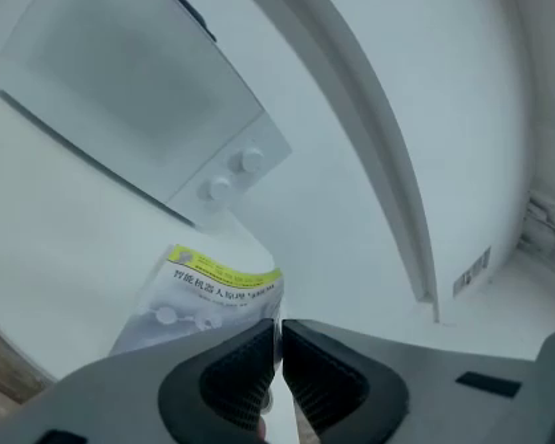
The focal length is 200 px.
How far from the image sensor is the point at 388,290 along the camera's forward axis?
143.5 centimetres

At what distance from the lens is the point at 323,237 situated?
104.9 cm

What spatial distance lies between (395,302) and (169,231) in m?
1.870

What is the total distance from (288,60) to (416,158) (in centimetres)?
67.6

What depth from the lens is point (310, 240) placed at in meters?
1.039

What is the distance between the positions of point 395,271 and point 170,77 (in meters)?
1.601

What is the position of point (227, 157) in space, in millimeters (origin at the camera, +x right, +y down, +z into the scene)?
(-83, -109, 321)

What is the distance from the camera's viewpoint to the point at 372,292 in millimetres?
1387

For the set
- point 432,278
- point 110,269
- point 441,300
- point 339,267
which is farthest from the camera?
point 441,300

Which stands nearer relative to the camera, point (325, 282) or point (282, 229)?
point (282, 229)

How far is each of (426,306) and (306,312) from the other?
1.484m

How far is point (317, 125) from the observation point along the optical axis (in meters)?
0.776

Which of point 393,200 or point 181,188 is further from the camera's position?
point 393,200

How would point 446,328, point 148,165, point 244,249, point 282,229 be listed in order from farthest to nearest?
1. point 446,328
2. point 282,229
3. point 244,249
4. point 148,165

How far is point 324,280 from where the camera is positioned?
3.959ft

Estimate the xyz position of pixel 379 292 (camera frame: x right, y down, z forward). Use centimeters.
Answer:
(78.5, 54.4, 140.8)

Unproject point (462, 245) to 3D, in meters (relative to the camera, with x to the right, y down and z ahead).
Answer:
(1.400, 0.180, 1.196)

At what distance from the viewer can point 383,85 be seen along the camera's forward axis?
1.970 feet

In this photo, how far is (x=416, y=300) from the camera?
163.8cm

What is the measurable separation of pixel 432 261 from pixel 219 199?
4.805 ft

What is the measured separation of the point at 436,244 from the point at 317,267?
0.785m

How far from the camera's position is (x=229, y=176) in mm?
346

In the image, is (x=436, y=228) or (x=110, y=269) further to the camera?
(x=436, y=228)
